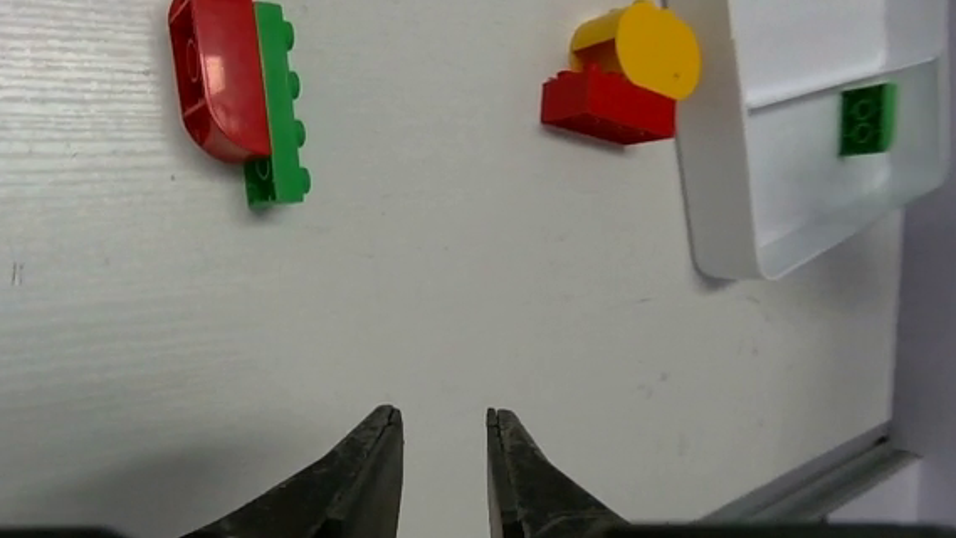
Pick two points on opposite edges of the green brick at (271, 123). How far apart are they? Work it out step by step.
Actual size ≈ 6.3 cm
Edge pixels: (259, 2), (279, 202)
Size in pixels = √((279 − 259)² + (202 − 2)²) = 201 px
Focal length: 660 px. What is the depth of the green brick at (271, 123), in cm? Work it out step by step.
Depth = focal length × actual size / size in pixels = 660 × 6.3 / 201 = 20.7 cm
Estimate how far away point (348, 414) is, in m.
0.28
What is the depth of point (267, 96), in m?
0.21
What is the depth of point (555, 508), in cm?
8.8
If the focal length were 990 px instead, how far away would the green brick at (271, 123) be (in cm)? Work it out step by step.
Depth = focal length × actual size / size in pixels = 990 × 6.3 / 201 = 31.0 cm
